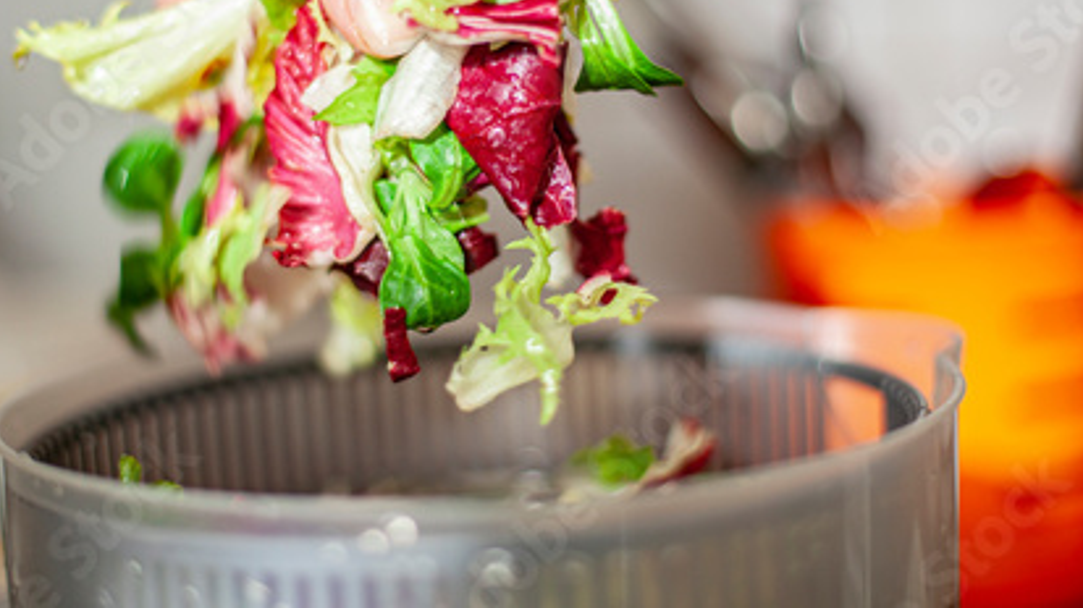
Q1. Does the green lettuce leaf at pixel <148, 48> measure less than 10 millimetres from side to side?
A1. no

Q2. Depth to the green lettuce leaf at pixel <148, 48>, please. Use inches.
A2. 15.4

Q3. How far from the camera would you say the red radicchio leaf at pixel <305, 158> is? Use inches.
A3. 14.5

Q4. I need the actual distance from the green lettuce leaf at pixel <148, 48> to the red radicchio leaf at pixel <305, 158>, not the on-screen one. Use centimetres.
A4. 4.9

